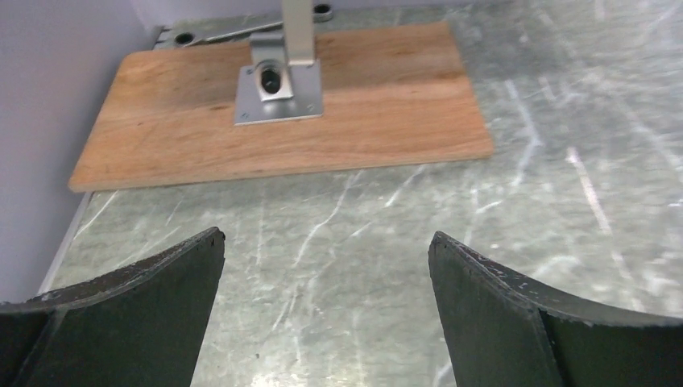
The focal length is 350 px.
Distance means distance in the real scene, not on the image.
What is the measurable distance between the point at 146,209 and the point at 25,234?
110mm

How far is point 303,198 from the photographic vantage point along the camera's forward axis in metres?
0.347

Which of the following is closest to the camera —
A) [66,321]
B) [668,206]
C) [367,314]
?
[66,321]

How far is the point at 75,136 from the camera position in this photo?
396mm

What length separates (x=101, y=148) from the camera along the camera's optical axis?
38.4 cm

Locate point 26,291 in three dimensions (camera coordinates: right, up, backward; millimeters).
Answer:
(-299, -91, -327)

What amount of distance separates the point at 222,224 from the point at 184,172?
0.245ft

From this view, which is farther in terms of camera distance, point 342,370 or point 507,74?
point 507,74

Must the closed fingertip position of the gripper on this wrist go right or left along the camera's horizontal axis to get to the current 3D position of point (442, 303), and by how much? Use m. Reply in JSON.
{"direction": "right", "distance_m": 0.044}

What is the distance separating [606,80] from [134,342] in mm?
512

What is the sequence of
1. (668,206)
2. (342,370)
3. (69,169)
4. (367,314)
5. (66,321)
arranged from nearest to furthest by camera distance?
(66,321)
(342,370)
(367,314)
(668,206)
(69,169)

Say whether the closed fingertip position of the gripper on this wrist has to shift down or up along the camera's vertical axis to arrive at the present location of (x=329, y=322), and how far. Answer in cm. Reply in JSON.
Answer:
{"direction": "down", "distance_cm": 8.5}

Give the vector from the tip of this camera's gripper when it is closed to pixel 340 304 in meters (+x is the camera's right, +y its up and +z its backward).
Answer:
(0.006, -0.073, -0.140)

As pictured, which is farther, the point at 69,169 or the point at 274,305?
the point at 69,169

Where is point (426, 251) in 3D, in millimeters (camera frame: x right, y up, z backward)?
(76, -49, -309)

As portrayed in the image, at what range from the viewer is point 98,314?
2.82 inches

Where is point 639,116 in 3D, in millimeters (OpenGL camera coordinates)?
(322, 85, -371)

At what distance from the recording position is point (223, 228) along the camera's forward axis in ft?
1.100

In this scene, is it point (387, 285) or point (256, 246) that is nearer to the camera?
point (387, 285)

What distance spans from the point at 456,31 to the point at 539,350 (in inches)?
19.38

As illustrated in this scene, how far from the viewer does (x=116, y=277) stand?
0.298 ft

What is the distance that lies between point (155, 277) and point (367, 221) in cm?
24.7

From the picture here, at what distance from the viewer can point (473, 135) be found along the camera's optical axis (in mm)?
359

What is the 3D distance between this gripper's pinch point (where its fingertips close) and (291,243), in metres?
0.179

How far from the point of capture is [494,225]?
31.7 centimetres

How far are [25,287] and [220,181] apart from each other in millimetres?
205

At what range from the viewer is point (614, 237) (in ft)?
0.992
